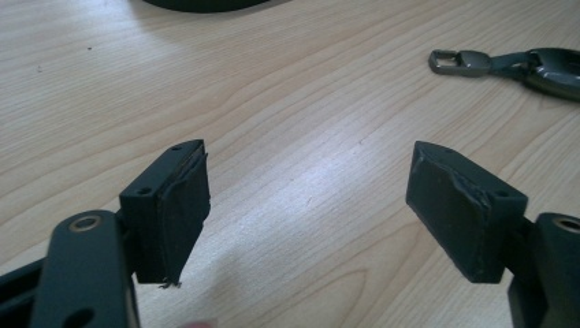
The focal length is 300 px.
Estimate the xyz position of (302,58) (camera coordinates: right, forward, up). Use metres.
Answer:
(0.009, 0.210, 0.075)

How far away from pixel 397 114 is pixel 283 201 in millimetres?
96

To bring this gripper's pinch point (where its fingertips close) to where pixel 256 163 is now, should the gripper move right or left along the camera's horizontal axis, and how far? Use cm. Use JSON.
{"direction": "left", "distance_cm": 2.3}

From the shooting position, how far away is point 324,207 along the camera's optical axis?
0.490 feet

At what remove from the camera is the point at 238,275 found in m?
0.128

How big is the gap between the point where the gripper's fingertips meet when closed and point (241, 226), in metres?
0.055

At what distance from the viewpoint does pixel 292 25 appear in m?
0.230

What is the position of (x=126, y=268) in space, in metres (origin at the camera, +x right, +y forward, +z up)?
(-0.032, 0.057, -0.020)

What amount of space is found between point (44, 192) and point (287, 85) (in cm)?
14.3

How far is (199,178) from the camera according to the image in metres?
0.097

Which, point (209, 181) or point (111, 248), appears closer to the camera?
point (111, 248)

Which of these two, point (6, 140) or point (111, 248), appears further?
point (6, 140)

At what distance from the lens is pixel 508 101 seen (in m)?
0.205

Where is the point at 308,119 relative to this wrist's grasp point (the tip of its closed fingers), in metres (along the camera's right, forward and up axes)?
(0.006, 0.072, 0.022)

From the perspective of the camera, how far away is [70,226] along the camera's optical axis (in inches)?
2.65

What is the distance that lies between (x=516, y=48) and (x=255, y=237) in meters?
0.262

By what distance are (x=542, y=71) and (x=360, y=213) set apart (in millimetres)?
173

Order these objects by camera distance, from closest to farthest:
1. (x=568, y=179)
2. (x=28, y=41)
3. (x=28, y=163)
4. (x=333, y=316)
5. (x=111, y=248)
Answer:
(x=111, y=248) < (x=333, y=316) < (x=28, y=163) < (x=568, y=179) < (x=28, y=41)

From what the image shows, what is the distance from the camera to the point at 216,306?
4.76 inches

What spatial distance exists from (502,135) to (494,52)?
9.2cm

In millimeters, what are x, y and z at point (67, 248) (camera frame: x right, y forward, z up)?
(-46, 61, -17)

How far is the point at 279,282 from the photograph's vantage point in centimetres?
12.8

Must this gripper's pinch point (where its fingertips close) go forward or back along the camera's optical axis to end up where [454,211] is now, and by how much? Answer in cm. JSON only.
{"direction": "back", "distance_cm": 2.5}

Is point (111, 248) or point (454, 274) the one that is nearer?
point (111, 248)

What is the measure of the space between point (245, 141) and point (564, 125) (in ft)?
0.695

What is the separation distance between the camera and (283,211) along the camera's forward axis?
0.480 ft

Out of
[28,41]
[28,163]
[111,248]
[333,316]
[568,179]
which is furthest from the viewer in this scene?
[28,41]
